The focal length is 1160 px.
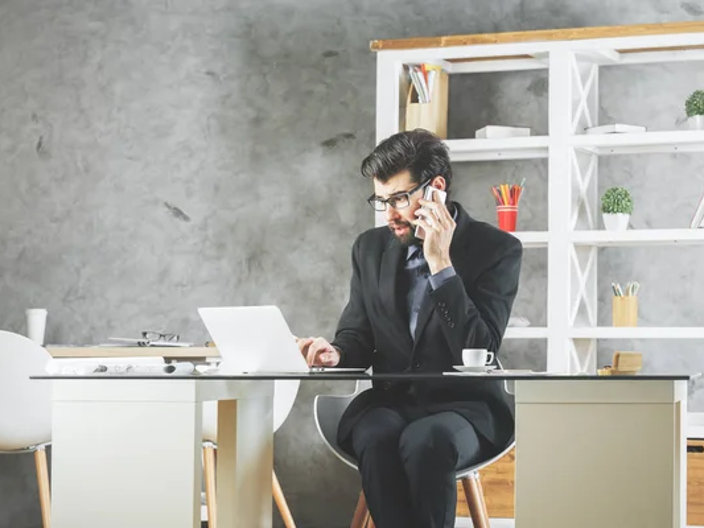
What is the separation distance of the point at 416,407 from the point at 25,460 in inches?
107

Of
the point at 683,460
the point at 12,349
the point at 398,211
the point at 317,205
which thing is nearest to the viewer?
the point at 683,460

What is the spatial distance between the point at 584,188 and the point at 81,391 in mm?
2418

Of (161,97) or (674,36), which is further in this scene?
(161,97)

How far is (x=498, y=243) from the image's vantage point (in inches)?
130

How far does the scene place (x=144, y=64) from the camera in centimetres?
525

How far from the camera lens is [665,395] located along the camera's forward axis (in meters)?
2.47

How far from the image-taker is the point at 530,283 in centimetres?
478

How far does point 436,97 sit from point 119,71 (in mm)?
1572

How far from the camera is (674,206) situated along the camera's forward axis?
4626mm

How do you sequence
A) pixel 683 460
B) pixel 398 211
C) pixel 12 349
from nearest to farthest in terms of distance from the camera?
pixel 683 460
pixel 398 211
pixel 12 349

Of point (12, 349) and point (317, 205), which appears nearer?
point (12, 349)

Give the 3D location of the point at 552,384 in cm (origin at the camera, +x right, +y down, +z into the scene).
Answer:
(44, 26, 252)

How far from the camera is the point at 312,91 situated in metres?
5.05

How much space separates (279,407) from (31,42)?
2.25 meters

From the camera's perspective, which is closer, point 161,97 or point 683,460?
point 683,460

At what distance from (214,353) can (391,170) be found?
1474mm

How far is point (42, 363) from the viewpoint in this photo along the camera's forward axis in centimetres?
415

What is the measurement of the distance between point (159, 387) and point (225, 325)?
23cm

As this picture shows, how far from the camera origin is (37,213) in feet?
17.4

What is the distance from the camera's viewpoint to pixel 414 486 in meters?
2.84

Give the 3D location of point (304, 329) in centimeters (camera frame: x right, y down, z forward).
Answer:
(-21, 28, 502)

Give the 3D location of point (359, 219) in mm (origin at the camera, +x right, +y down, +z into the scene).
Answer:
(34, -189, 4965)
